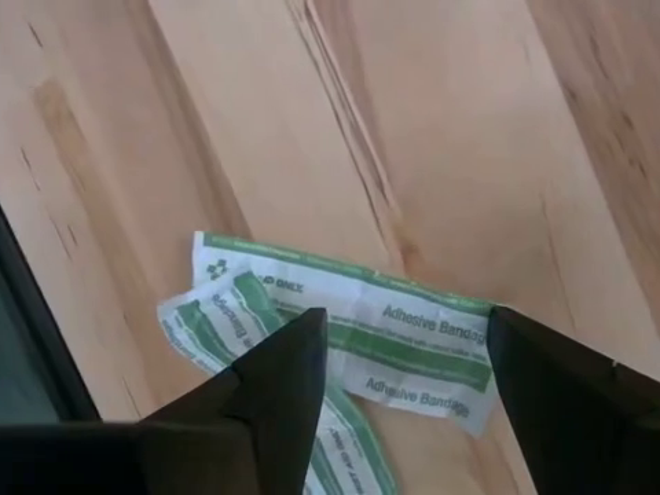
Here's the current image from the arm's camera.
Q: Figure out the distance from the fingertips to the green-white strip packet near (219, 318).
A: 0.061 meters
